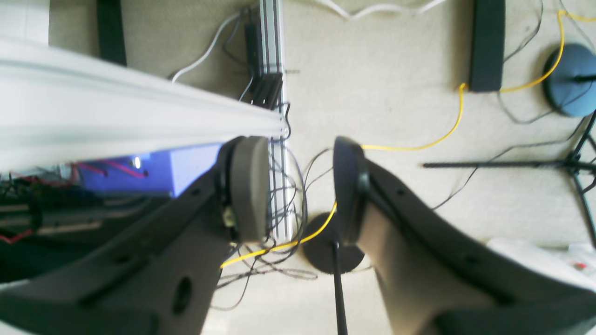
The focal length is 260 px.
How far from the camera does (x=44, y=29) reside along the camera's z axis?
86.4 cm

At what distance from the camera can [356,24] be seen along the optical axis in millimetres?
781

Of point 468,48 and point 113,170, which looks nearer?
point 113,170

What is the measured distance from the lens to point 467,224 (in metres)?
0.85

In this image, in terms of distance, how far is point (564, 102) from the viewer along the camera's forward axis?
0.76m

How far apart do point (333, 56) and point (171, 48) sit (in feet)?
1.74

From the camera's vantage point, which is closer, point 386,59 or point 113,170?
point 113,170

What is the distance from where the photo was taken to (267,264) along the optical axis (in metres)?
0.92

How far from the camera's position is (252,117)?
0.45 metres

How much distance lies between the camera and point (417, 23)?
767 mm

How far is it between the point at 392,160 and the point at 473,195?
11.38 inches

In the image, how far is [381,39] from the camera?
2.567 ft

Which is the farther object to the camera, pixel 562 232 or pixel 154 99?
pixel 562 232

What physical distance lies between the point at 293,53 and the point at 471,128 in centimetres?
61.0

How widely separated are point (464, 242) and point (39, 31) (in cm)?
132.9

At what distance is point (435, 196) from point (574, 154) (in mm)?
439

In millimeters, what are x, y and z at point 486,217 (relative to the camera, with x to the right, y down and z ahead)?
(621, 164, 837)

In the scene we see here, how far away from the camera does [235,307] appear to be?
97.7 centimetres

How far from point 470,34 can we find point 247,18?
681 mm

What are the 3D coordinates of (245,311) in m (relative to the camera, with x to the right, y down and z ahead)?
(-0.201, 0.551, 0.976)

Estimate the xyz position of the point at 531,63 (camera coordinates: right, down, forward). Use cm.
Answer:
(70.4, -31.7, 75.9)
